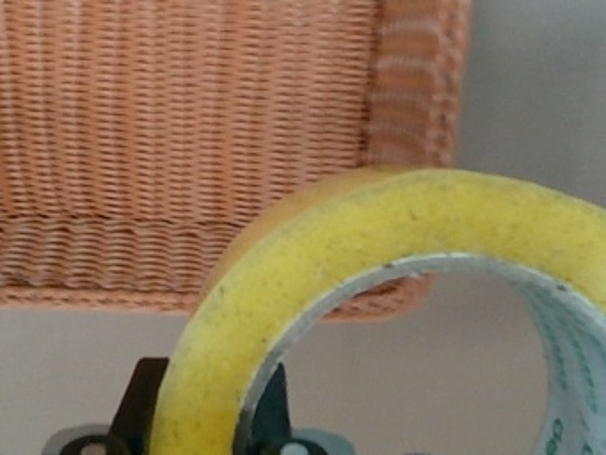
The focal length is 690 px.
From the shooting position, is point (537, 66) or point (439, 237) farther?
point (537, 66)

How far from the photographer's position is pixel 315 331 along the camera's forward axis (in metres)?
0.502

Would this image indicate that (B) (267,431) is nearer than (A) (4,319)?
Yes

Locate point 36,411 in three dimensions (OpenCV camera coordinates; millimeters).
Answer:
(-199, 136, 512)

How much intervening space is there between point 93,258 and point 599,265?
0.355 meters

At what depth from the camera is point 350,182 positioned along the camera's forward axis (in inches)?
5.56

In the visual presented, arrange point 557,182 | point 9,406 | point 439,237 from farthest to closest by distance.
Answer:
point 9,406 > point 557,182 > point 439,237

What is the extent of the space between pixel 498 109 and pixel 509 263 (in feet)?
1.123

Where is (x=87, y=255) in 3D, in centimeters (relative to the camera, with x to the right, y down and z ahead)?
(-13.6, 1.7, 42.9)

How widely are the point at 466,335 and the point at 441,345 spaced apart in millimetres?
19

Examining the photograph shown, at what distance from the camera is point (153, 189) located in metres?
0.444

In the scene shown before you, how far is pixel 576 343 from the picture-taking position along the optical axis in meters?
0.157

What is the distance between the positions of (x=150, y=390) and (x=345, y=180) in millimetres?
61

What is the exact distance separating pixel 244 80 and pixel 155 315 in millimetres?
180

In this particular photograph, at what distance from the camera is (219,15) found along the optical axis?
0.401 metres

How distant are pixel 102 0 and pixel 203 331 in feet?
1.053

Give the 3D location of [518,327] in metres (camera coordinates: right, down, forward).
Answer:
(0.153, 0.071, 0.514)

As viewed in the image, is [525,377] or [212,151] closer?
[212,151]

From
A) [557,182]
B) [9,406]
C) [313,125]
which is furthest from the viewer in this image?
[9,406]

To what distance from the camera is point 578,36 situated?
432 millimetres

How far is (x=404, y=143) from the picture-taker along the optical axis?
40.5cm

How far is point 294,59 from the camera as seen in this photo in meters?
0.415

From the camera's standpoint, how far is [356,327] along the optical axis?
50.4 cm
